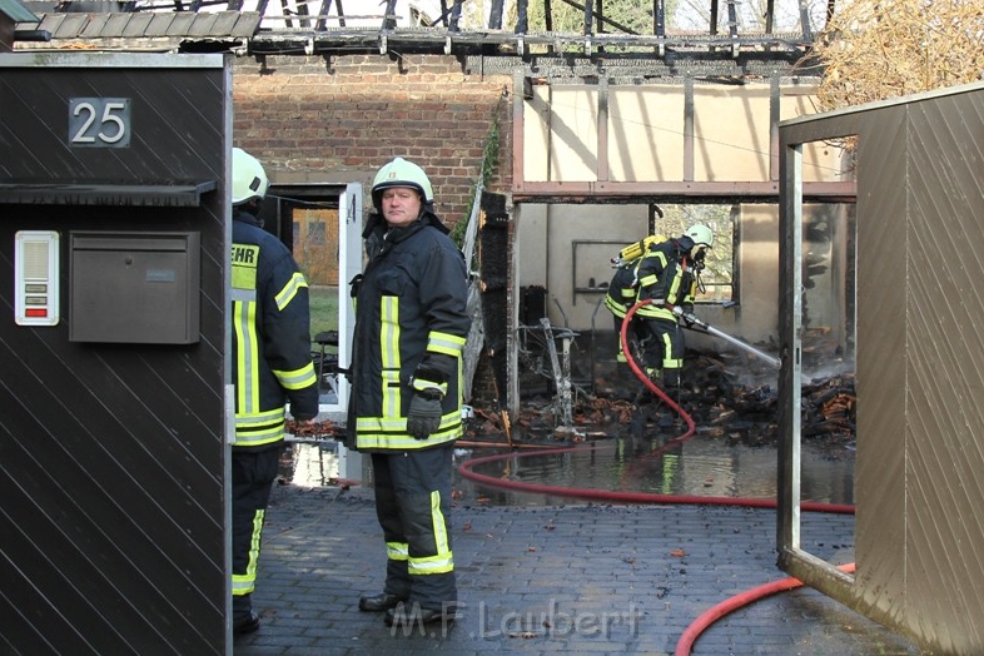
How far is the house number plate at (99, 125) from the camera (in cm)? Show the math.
Edge pixels: (68, 122), (130, 122)
True size ≈ 21.4 cm
Size in the image = 130 - 68 = 62 px
Focal length ≈ 1190 px
Depth = focal length × true size / size in the image = 1190 × 21.4 / 62 = 410.7 cm
